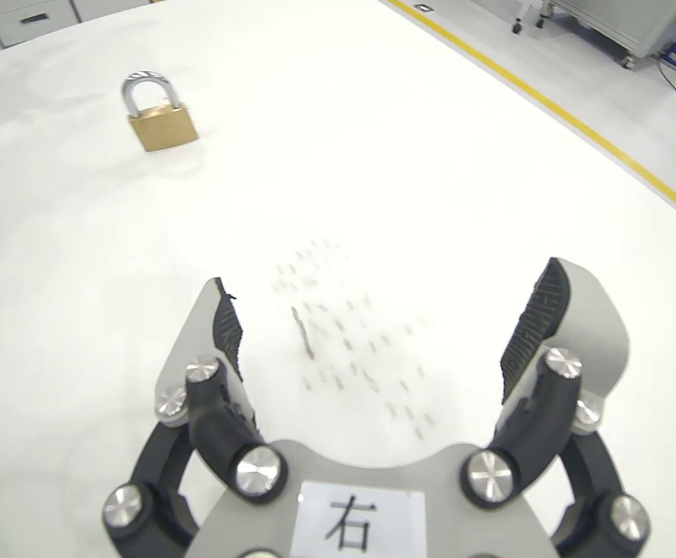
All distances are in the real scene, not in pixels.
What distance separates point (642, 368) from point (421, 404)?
17.1 cm

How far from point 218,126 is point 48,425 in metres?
0.259

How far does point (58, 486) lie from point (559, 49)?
3.031 meters

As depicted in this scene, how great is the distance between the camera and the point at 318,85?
0.324m

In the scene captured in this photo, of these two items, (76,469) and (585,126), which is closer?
(76,469)

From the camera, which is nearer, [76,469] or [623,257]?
[76,469]

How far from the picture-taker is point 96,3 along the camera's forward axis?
1341 mm

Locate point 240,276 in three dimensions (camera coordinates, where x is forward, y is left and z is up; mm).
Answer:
(224, 66, 2)

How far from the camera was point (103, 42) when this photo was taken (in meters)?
0.348

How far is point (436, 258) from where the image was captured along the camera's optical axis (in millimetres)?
236

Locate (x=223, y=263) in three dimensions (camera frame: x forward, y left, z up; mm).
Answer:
(228, 80, 12)

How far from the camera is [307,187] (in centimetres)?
26.1

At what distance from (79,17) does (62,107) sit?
1744 mm

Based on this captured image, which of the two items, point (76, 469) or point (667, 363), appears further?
point (667, 363)

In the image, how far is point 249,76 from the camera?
32.6cm

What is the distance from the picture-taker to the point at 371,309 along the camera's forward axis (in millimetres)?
215

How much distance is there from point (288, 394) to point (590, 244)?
0.277 metres

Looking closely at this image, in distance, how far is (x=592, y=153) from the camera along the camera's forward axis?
0.312 metres

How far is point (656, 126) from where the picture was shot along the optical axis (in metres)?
1.598

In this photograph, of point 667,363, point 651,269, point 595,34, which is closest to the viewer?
point 667,363

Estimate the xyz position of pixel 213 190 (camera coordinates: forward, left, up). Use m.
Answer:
(0.257, 0.100, 0.073)

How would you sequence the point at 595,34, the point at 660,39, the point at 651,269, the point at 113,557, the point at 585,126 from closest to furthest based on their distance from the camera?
the point at 113,557 < the point at 651,269 < the point at 585,126 < the point at 660,39 < the point at 595,34

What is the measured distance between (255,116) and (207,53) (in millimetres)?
129
